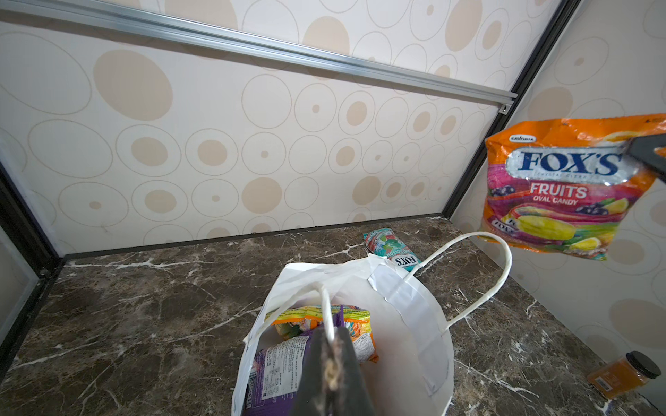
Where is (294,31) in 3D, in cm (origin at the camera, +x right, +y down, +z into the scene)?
(-6.7, -31.2, 43.6)

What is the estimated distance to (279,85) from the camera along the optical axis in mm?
483

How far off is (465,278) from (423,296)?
0.496 meters

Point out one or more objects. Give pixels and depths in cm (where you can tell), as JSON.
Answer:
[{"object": "black lid", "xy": [643, 365]}, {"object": "purple snack packet", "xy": [281, 360], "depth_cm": 23.9}]

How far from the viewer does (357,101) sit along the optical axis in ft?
1.874

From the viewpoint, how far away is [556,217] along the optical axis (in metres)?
0.223

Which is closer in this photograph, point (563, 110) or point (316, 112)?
point (316, 112)

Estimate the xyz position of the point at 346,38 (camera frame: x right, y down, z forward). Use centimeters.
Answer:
(3.3, -32.7, 47.8)

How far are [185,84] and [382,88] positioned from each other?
426 mm

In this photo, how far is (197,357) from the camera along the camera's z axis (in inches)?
15.40

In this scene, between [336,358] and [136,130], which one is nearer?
[336,358]

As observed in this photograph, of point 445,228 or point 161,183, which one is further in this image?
point 445,228

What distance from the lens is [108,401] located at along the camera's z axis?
0.329 meters

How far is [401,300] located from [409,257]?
1.241 ft

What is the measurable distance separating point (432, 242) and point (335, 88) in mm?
555

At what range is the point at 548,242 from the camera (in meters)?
0.233

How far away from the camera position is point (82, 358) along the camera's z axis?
35.8 centimetres

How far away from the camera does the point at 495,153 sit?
244 mm
